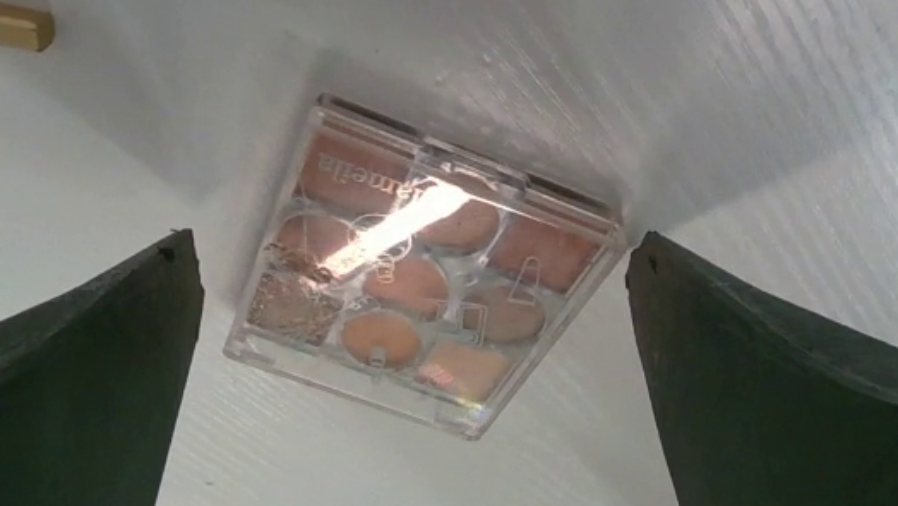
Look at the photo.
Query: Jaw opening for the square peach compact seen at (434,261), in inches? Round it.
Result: It's about 3 inches across.
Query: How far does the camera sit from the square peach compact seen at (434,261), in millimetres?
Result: It's 150 millimetres away.
